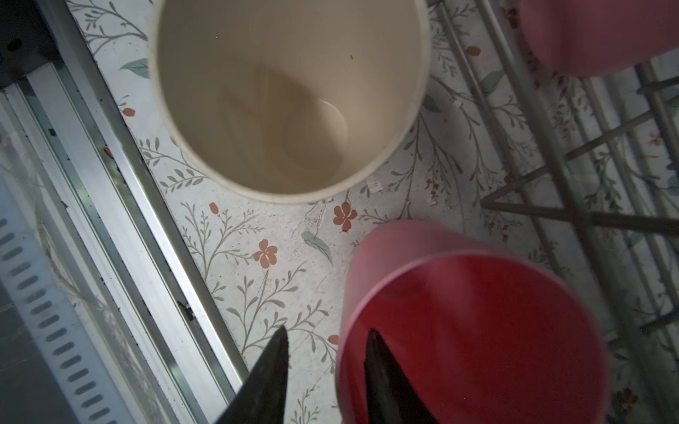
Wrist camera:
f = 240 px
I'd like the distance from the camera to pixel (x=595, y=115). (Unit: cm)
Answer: 16.6cm.
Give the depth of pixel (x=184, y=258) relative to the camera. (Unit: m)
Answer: 0.177m.
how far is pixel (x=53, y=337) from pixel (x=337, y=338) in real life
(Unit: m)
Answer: 0.216m.
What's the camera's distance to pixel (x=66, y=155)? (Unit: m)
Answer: 0.174m.
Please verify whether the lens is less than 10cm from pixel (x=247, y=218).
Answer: No.
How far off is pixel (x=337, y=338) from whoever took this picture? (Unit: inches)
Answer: 7.0in.
